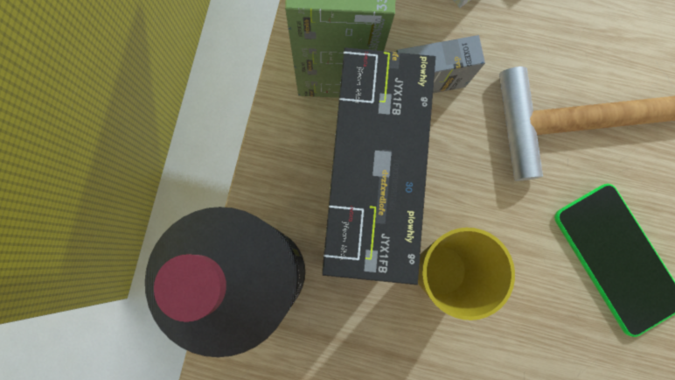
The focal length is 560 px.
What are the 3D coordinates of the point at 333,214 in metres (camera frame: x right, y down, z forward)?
(-0.003, 0.016, 0.361)

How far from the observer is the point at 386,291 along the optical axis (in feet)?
1.84

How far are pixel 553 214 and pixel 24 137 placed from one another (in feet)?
2.37

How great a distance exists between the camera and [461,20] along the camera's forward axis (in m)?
0.60

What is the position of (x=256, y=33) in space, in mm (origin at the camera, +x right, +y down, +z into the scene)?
(-220, -423, 1525)

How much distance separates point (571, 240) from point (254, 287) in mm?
384

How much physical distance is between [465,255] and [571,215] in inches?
4.60

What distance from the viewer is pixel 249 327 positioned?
0.30 m

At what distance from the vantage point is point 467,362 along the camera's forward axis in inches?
21.79

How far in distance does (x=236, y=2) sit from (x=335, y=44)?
1199mm

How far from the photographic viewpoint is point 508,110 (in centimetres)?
56.6

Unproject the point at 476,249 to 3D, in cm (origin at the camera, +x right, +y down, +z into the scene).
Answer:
(12.5, 5.4, 51.1)

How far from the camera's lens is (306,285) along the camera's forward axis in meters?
0.56

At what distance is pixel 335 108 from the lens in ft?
1.91

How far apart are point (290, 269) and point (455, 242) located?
0.788 feet

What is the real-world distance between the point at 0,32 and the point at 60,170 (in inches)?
11.36

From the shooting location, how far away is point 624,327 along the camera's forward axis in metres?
0.55

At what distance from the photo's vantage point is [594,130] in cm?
58.5
